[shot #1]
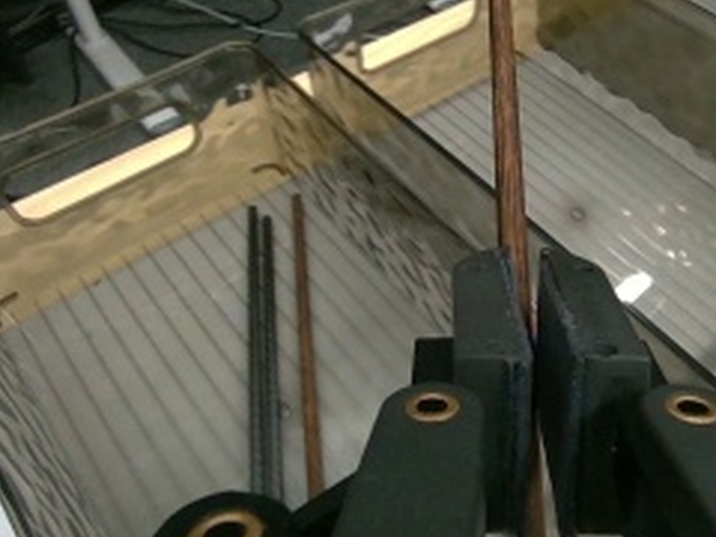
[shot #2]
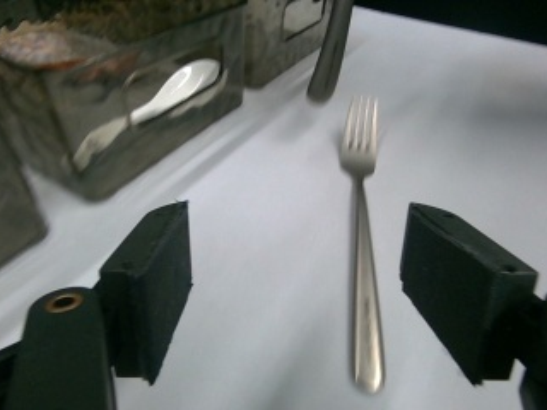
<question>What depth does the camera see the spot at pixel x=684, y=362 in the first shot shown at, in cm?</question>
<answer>About 18.9cm.</answer>
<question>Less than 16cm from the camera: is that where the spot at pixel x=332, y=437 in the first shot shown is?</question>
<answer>No.</answer>
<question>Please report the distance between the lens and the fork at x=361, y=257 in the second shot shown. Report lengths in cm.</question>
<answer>About 18.8cm.</answer>
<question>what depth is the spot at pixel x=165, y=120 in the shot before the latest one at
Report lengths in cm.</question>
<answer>About 30.6cm.</answer>
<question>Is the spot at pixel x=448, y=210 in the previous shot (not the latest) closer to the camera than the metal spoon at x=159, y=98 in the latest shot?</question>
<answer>No.</answer>
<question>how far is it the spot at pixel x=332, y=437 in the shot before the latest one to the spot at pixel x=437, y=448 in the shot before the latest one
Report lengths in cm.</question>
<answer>About 20.8cm.</answer>
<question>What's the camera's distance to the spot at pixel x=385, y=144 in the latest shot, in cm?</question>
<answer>About 27.2cm.</answer>
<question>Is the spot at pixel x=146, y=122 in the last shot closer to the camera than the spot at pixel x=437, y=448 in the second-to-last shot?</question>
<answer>No.</answer>
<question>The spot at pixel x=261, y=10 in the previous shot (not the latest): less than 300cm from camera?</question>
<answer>Yes.</answer>
